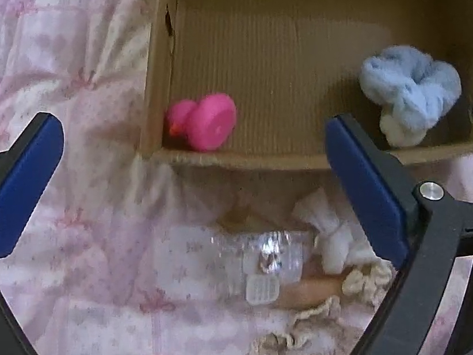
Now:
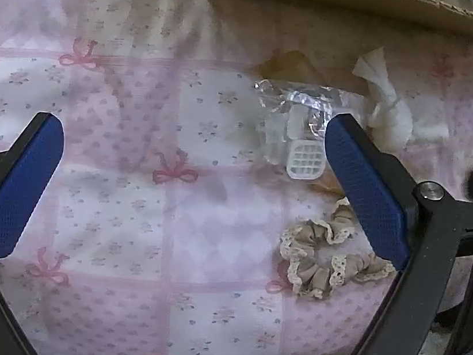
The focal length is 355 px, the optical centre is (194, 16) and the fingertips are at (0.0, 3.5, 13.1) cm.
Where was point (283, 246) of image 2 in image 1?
[252, 353]
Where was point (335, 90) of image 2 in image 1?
[281, 232]
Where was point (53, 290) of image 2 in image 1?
out of view
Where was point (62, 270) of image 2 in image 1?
out of view
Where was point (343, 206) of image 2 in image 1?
[300, 319]
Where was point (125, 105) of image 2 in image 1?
[111, 257]
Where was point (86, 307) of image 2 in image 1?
out of view
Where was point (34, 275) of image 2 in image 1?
out of view
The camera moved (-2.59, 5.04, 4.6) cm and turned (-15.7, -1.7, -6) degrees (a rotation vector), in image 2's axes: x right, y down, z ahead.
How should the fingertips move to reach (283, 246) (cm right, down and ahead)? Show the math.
Same point in image 1: (252, 353)
Lens distortion: too large to triangulate
Depth ≈ 16.0 cm
Right of the camera ≈ 4.9 cm
Down from the camera ≈ 12.6 cm
Offset = (right, down, depth) − fingertips = (4.9, 12.6, 16.0) − (0.0, 3.5, 13.1) = (4.9, 9.1, 2.9) cm
Between the fingers? no
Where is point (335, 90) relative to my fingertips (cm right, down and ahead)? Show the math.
Same point in image 1: (281, 232)
Lens distortion: large, but it has little effect on this depth
Corrected for the turn = (281, 232) rotated by (15.7, 1.7, 6) degrees = (266, 123)
Shift in x = 266 − 335 = -69 px
Pixels from centre = 266 − 194 = 72 px
Depth = (focal length × move right − pixels from centre × move ahead) ÷ shift = (355 × (-2.59) − 72 × 4.6) ÷ (-69) = (-919.45 − 331.2) ÷ (-69) = -1250.65 ÷ (-69) = 18.1 cm
Right of the camera ≈ 7.8 cm
Down from the camera ≈ 4.0 cm
Offset = (right, down, depth) − fingertips = (7.8, 4.0, 18.1) − (0.0, 3.5, 13.1) = (7.8, 0.5, 5.0) cm
Between the fingers? no
